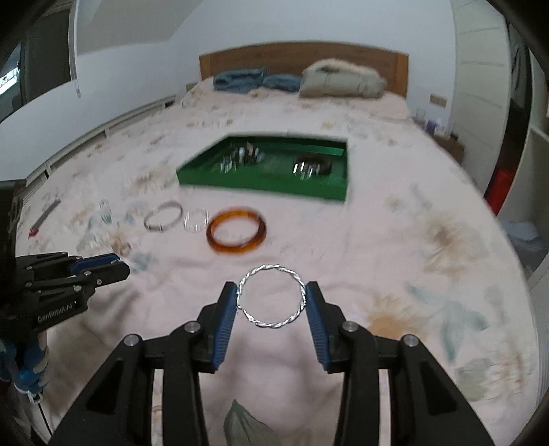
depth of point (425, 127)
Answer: 1164 mm
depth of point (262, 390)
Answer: 129 mm
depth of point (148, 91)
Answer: 1502 mm
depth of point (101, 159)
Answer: 629 mm
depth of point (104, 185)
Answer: 418 mm
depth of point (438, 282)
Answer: 177 mm
